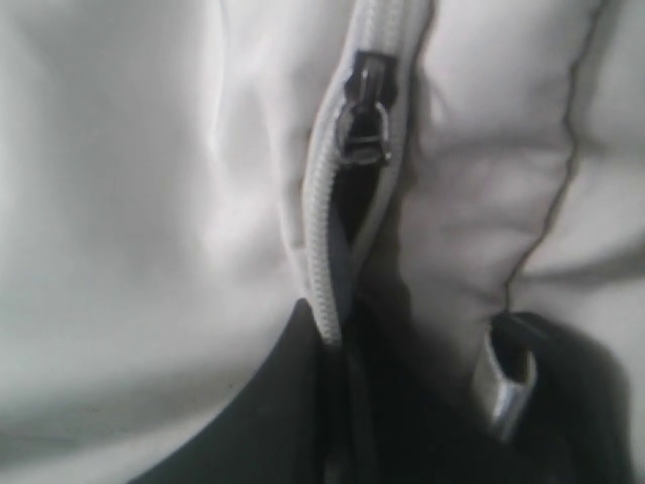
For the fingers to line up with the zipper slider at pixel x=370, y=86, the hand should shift 1.1 centimeters to the right.
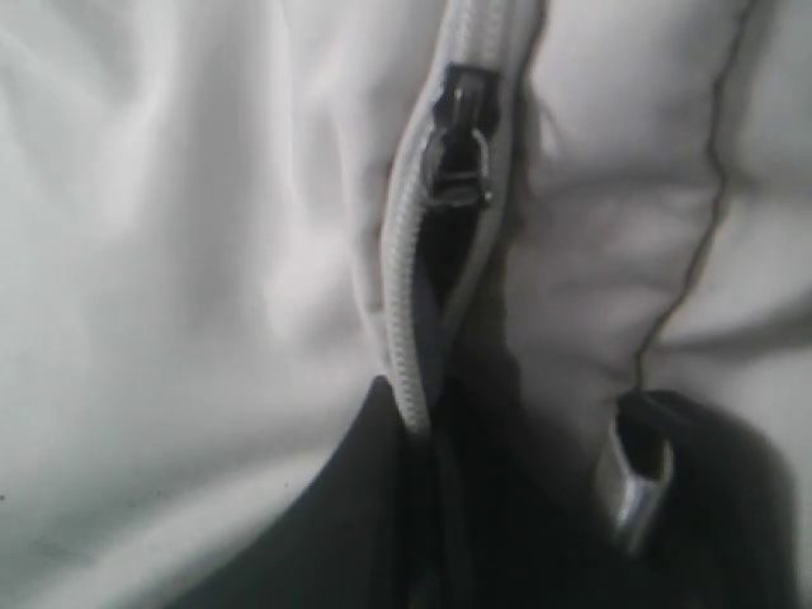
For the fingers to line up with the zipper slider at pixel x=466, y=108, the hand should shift 1.0 centimeters to the right.
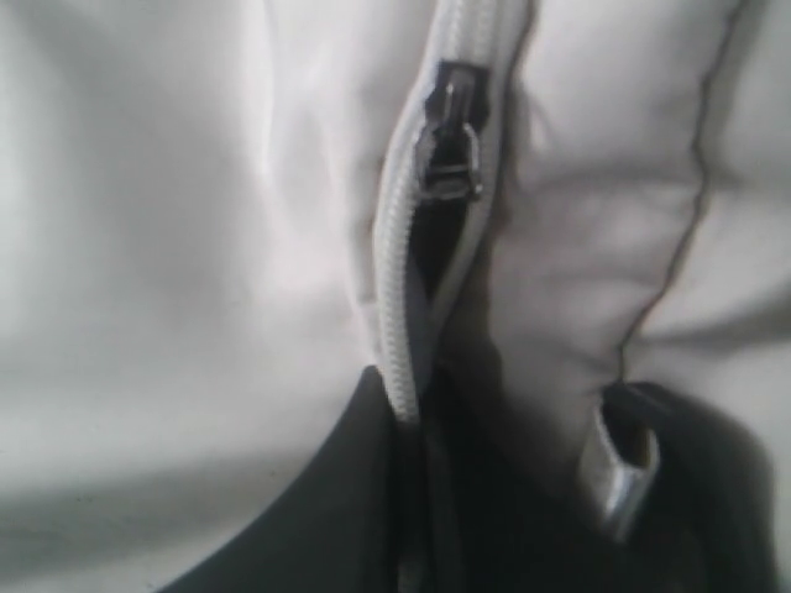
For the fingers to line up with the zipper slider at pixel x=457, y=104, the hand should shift 1.1 centimeters to the right.
